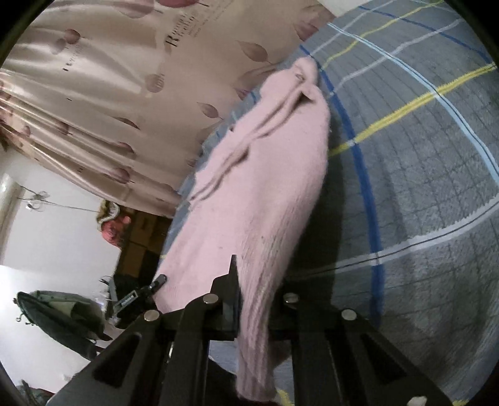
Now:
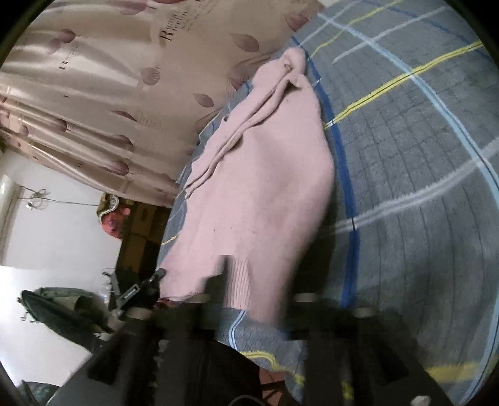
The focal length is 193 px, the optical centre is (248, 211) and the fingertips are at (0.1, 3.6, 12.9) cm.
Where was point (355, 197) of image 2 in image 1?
[380, 229]
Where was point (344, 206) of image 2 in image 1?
[367, 238]
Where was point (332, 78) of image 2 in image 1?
[349, 92]
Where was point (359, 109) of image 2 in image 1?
[383, 129]
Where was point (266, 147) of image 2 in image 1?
[274, 161]
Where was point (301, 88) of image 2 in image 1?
[314, 101]
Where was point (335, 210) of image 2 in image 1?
[357, 241]
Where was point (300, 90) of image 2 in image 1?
[313, 103]
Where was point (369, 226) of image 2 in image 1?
[395, 263]
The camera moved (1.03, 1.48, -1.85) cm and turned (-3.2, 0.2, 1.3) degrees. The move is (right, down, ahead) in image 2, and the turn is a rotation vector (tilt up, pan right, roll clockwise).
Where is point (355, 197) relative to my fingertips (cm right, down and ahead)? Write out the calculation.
Same point in image 1: (380, 229)
Lens distortion: too large to triangulate
Depth by eye: about 12.7 cm
Right of the camera: about 7.9 cm
Down from the camera: about -1.0 cm
From the fingertips = (right, down, depth) - fingertips = (7.9, -1.0, 12.7) - (0.1, 3.6, 12.9) = (7.8, -4.6, -0.2) cm
Between the fingers? no
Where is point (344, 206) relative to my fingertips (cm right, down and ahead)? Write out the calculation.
Same point in image 1: (367, 238)
Lens distortion: too large to triangulate
Depth by eye: about 13.3 cm
Right of the camera: about 7.2 cm
Down from the camera: about -0.4 cm
From the fingertips = (right, down, depth) - fingertips = (7.2, -0.4, 13.3) - (0.1, 3.6, 12.9) = (7.1, -4.0, 0.4) cm
Between the fingers? no
